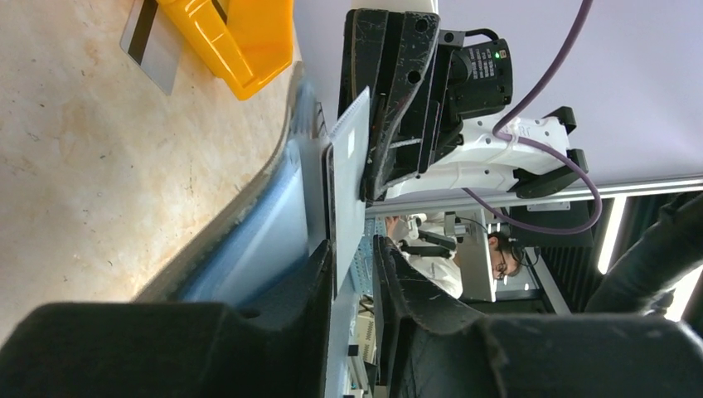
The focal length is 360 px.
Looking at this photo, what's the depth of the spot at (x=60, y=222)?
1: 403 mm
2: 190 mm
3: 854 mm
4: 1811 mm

2: 190 mm

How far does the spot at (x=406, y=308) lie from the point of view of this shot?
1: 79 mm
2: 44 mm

1: 79 mm

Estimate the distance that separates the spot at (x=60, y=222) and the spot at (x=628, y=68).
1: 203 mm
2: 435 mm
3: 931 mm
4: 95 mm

3: 931 mm

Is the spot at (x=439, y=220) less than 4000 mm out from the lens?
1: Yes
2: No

1: Yes

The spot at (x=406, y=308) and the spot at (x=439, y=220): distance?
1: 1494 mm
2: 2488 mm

1: 1494 mm

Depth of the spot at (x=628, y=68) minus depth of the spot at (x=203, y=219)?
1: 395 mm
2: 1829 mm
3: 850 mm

1: 395 mm

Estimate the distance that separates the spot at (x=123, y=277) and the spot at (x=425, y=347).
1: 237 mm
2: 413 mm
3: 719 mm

1: 237 mm

